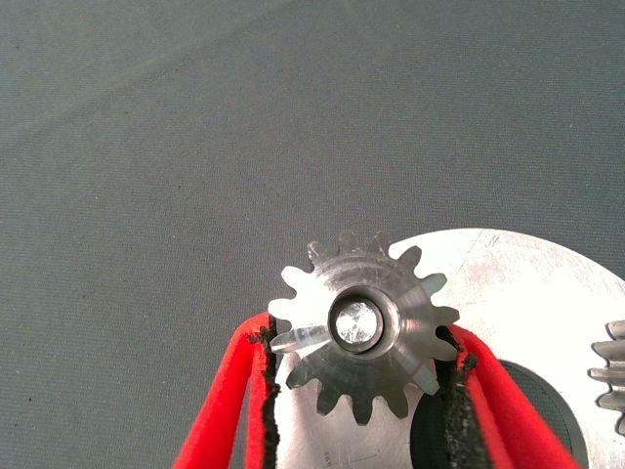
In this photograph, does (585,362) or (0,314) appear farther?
(0,314)

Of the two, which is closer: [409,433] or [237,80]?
[409,433]

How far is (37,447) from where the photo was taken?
11.8cm

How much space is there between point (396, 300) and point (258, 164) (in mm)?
88

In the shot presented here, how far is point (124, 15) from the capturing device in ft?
0.59

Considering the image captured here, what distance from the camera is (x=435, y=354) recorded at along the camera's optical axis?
7.9 cm

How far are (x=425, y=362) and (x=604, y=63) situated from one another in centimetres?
16.3

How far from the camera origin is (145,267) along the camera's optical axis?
0.442ft

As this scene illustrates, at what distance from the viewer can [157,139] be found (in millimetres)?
153

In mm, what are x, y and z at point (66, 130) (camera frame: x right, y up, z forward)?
(-105, 45, 157)

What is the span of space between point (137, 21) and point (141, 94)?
4.4 centimetres

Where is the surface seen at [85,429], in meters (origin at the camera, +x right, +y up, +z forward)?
(-0.074, -0.061, 0.119)

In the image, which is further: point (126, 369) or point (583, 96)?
point (583, 96)

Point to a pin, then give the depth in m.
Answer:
(355, 322), 0.080 m

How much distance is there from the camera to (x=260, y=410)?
72 millimetres

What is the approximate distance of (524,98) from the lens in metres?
0.15

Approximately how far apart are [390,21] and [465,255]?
0.12 m

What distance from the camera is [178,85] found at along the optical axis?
16.2 cm
